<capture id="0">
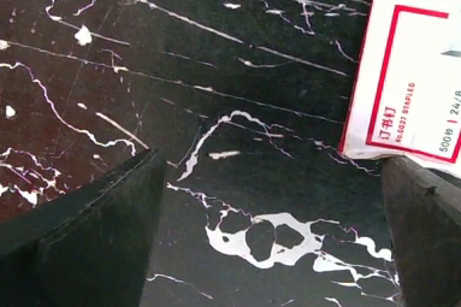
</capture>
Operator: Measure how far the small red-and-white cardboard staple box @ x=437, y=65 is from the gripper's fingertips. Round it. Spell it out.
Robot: six centimetres
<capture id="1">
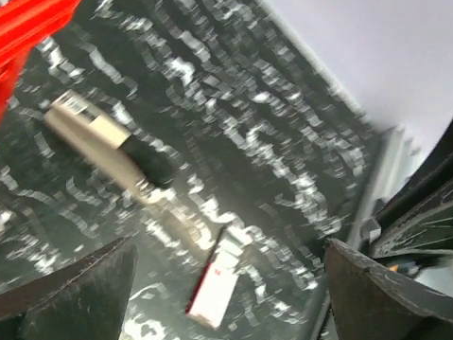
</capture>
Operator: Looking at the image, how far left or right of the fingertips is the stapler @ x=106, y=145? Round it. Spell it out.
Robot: thirteen centimetres to the left
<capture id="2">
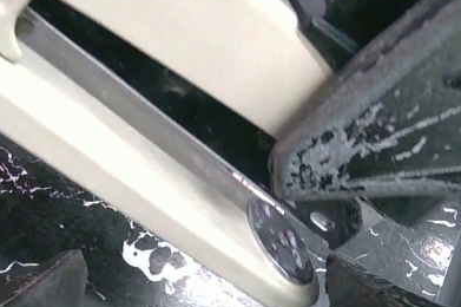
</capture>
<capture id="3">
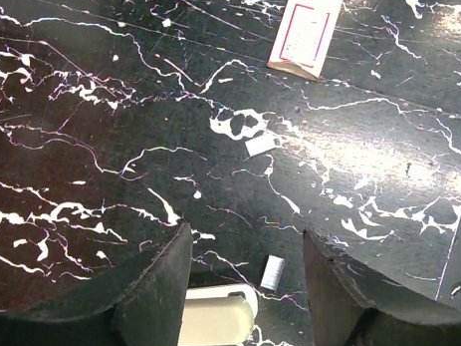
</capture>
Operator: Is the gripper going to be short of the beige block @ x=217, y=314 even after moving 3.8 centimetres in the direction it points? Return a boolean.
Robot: false
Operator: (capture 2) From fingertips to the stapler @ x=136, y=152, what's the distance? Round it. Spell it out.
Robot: six centimetres
